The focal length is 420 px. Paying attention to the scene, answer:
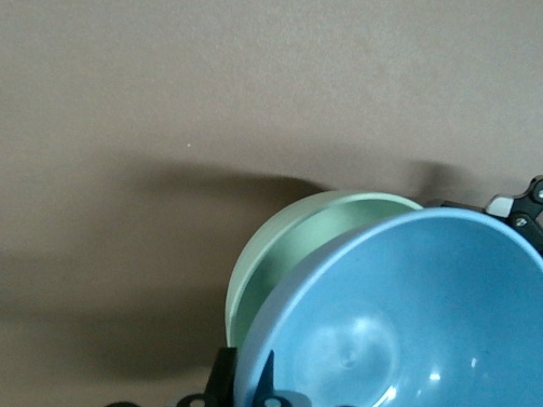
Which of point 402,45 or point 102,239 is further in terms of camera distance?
point 402,45

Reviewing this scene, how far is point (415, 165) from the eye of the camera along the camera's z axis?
27.3 cm

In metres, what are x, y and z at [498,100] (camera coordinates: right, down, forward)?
(0.150, -0.068, 0.280)

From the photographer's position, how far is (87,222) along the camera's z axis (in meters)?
0.213

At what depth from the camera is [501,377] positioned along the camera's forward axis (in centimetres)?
16.1

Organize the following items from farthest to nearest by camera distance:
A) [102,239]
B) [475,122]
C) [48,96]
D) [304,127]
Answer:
[475,122] > [304,127] > [102,239] > [48,96]

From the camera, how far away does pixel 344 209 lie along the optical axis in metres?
0.196

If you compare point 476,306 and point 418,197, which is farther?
point 418,197

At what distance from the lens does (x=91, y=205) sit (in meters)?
0.211

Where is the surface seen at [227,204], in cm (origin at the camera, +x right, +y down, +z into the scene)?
(-2.5, 0.1, 23.5)

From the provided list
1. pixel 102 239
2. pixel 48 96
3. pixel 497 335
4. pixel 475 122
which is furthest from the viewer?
pixel 475 122

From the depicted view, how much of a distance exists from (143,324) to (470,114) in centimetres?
24.4

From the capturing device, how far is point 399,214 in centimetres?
12.3

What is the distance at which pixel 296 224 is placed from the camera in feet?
0.576

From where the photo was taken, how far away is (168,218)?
22.6 centimetres

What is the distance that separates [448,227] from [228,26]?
0.140 m

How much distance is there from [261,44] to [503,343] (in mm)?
176

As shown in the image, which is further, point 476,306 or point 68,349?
point 68,349

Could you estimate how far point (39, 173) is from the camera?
0.198 metres

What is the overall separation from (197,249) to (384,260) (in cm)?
11.3

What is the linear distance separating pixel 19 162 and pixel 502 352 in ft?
0.740

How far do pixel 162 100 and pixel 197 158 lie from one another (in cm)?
3.3

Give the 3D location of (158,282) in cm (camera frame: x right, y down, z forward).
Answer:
(-6.4, 4.5, 23.5)
